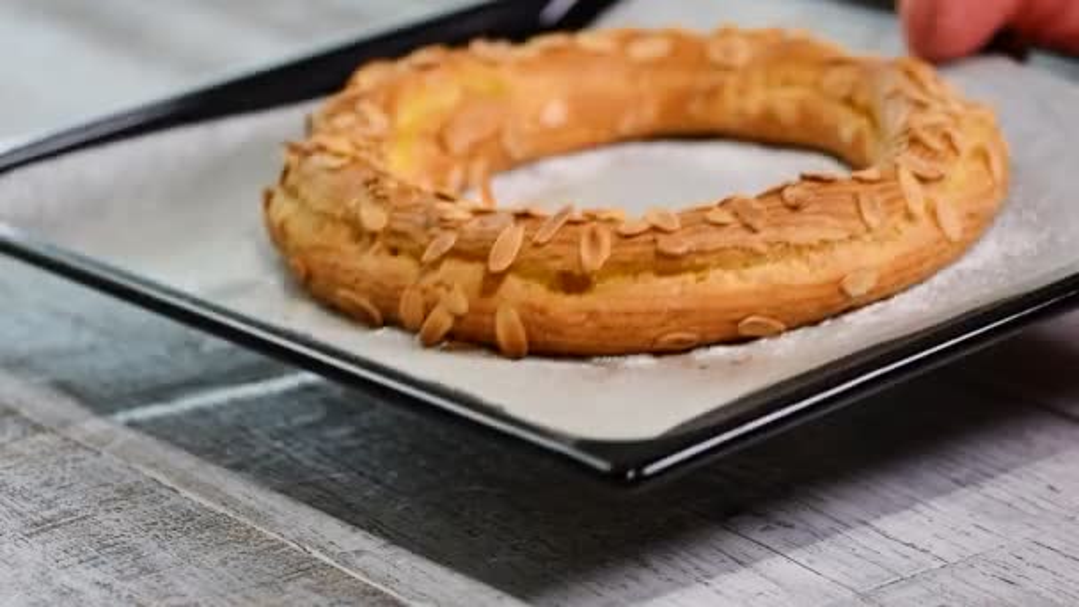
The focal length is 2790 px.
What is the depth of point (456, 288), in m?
0.825
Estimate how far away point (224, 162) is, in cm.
99.1
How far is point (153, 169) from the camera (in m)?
0.974
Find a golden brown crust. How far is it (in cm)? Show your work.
Position in the image: (611, 258)
Edges: (265, 210), (1005, 173)
Size in the image = √((1005 - 265)² + (210 - 173)²) = 741 px
Actual size ≈ 23.0 cm
Depth = focal length × actual size / size in the image = 2790 × 23.0 / 741 = 86.6 cm
